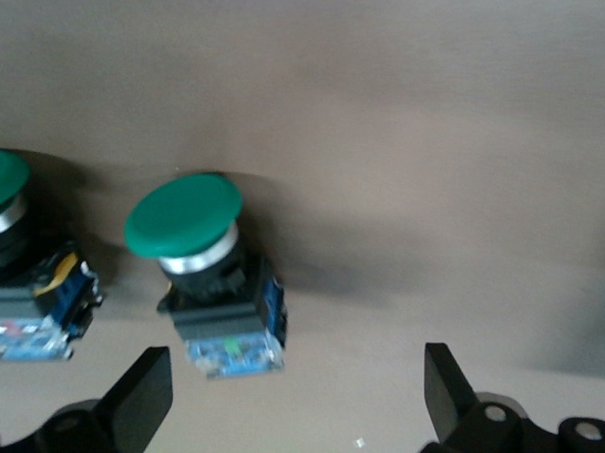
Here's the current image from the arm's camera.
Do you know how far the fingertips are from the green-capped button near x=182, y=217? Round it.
The distance from the fingertips to the green-capped button near x=182, y=217 is 7 cm.
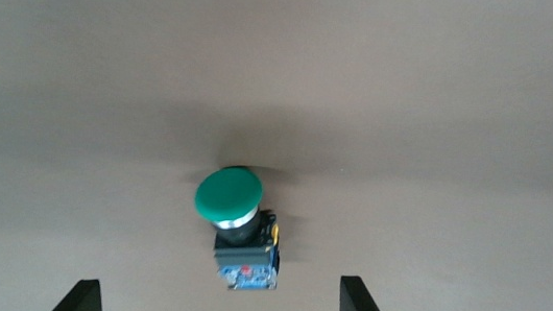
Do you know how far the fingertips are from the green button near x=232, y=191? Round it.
The distance from the fingertips to the green button near x=232, y=191 is 7 cm.
